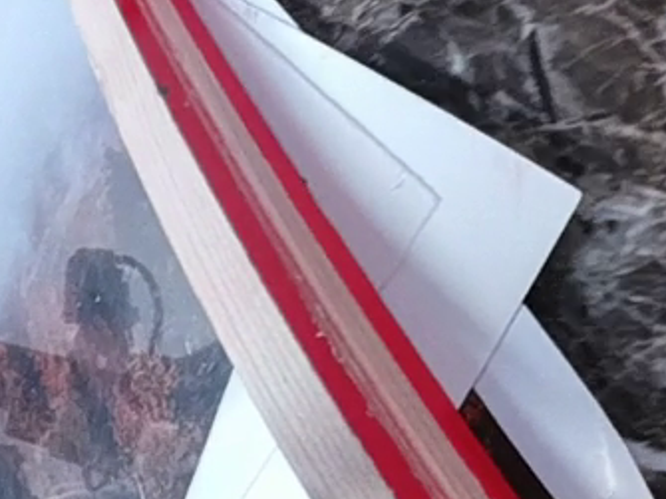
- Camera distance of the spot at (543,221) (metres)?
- The z-distance from the camera to the spot at (543,221) is 0.106 m.
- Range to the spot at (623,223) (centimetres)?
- The estimated depth of the spot at (623,223) from the camera is 9.8 cm.
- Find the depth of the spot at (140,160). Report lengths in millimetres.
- The distance between the lens and the spot at (140,160) is 136 mm.
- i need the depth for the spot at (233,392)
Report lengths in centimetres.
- The camera is separated from the spot at (233,392) by 15.6 cm.
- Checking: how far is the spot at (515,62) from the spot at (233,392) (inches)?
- From the spot at (515,62) to the spot at (233,392) it is 3.8 in.
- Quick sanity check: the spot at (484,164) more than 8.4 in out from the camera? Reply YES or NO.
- NO
